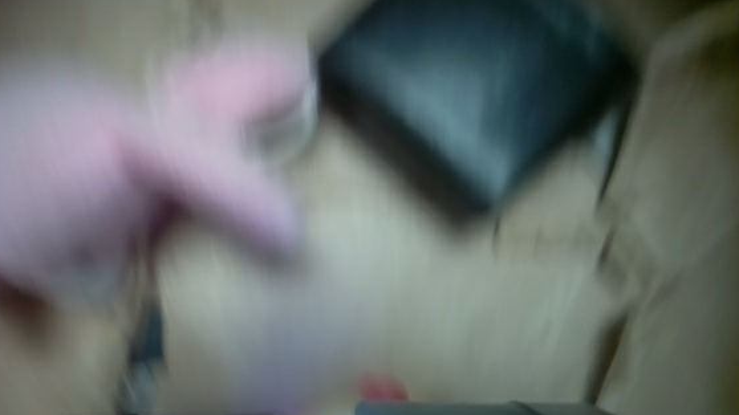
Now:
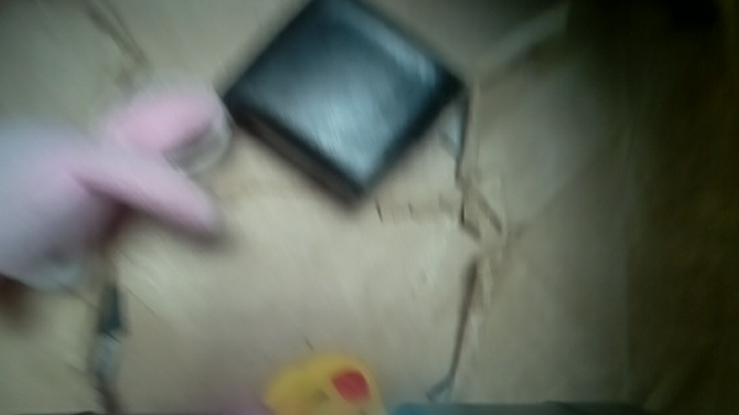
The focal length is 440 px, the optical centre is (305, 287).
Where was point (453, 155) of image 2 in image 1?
[595, 174]
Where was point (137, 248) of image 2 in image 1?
[187, 261]
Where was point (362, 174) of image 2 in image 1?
[496, 182]
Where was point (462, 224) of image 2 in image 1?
[605, 264]
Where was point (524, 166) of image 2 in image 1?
[689, 195]
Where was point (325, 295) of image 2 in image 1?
[419, 341]
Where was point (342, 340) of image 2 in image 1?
[436, 401]
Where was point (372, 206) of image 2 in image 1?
[490, 229]
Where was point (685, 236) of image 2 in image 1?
out of view
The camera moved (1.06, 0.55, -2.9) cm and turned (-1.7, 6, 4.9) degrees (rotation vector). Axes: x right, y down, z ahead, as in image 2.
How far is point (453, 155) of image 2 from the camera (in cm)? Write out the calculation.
Match in image 1: (595, 174)
Lens distortion: too large to triangulate
Depth ~ 13.6 cm
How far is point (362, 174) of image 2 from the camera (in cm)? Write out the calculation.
Match in image 1: (496, 182)
Lens distortion: small
Corrected for the turn = (496, 182) rotated by (1.7, -6, -4.9) degrees = (435, 159)
Parallax in x = 435 - 362 = 73 px
Pixels from centre = 435 - 305 = 130 px
Depth = (focal length * move right - pixels from centre * move ahead) / parallax = (440 * 1.06 - 130 * (-2.9)) / 73 = (466.4 - (-377)) / 73 = 843.4 / 73 = 11.6 cm
